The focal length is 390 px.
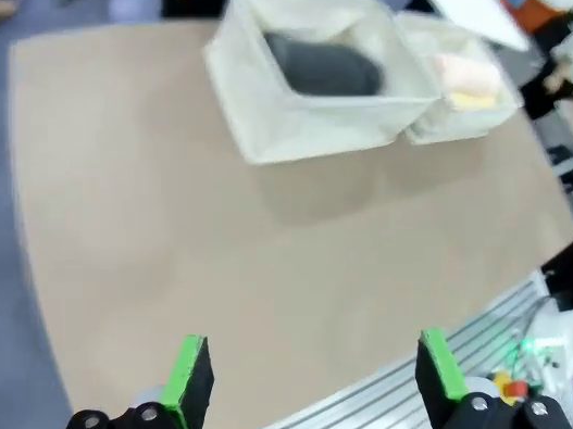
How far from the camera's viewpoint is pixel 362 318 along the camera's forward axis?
1.651ft

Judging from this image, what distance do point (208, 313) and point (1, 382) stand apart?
959 mm

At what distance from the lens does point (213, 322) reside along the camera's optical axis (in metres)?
0.423

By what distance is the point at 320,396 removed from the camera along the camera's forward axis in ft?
1.440

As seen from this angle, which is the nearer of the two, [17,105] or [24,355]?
[17,105]

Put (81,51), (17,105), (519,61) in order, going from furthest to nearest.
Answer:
1. (519,61)
2. (81,51)
3. (17,105)

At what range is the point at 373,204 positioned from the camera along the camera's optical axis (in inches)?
23.01

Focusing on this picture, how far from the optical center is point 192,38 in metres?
0.566

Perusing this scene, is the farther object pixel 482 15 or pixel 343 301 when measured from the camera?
pixel 482 15

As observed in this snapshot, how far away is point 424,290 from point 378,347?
0.127 meters

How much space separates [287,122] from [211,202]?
13.3cm

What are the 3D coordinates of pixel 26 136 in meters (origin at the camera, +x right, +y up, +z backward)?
(-0.317, 0.099, -0.403)

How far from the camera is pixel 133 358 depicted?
0.372 metres

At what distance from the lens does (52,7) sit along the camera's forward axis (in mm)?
1382

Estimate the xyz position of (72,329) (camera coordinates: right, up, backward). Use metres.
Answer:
(-0.223, -0.116, -0.355)

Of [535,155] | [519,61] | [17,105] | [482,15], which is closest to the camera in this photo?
[17,105]

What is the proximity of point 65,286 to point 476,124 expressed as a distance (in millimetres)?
726

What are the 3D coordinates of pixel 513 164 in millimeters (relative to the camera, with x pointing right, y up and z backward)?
(539, 126, -829)

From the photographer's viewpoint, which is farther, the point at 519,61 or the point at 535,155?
the point at 519,61

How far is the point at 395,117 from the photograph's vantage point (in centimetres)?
54.7

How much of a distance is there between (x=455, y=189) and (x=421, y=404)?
412 millimetres

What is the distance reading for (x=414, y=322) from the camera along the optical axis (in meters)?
0.537

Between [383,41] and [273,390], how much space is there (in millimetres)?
559
